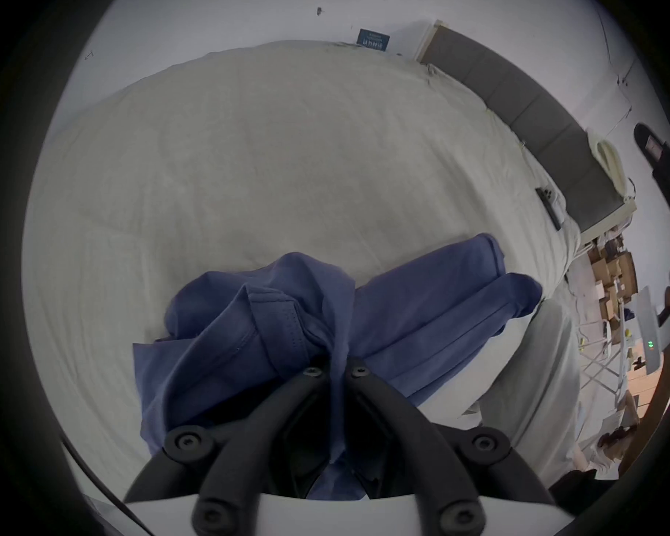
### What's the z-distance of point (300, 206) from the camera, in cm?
Approx. 20.7 centimetres.

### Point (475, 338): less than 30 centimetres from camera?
Yes.

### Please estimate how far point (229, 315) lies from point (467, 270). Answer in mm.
Approx. 230 millimetres.

